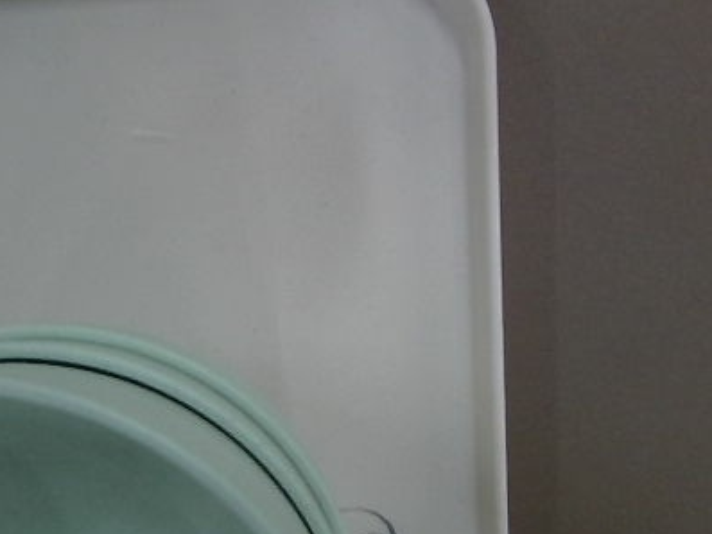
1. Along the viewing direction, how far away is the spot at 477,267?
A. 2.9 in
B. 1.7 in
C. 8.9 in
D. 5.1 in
C.
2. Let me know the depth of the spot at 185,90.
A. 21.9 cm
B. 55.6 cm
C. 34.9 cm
A.
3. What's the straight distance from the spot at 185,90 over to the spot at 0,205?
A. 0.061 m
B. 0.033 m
A.
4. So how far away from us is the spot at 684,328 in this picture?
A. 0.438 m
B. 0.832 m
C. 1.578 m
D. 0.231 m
D.
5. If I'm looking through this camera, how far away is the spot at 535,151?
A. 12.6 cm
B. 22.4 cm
B.
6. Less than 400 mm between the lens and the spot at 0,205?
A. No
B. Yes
B.
